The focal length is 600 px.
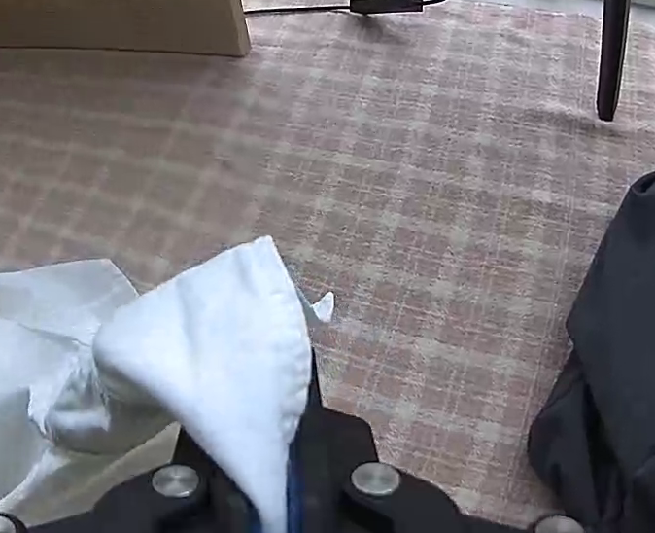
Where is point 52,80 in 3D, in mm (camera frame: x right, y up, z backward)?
(-271, 181, -528)

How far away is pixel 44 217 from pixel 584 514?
417 millimetres

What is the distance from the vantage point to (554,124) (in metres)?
0.391

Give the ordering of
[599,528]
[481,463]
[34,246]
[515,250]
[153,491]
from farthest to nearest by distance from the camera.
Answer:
[34,246] > [515,250] > [481,463] > [599,528] > [153,491]

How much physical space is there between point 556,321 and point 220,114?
294 mm

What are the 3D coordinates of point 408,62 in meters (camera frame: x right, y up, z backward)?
(0.065, 0.158, -0.447)

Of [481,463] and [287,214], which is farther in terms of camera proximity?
[287,214]

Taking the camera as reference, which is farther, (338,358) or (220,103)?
(220,103)

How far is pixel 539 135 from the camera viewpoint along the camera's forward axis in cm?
38.7

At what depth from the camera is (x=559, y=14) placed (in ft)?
1.465

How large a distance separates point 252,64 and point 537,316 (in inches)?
12.20

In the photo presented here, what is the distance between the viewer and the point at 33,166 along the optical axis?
46.6 cm

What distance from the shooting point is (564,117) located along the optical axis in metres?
0.392

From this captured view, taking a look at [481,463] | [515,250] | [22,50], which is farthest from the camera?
[22,50]

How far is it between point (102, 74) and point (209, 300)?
479 mm

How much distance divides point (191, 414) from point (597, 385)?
0.225 meters

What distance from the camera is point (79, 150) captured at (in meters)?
0.464

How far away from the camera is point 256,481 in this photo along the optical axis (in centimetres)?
8.6

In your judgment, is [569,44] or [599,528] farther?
[569,44]

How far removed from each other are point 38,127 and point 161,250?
0.214 meters

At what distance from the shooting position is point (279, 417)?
3.91 inches

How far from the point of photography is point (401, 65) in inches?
17.62

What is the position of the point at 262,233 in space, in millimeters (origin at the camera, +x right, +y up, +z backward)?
(-42, 21, -388)
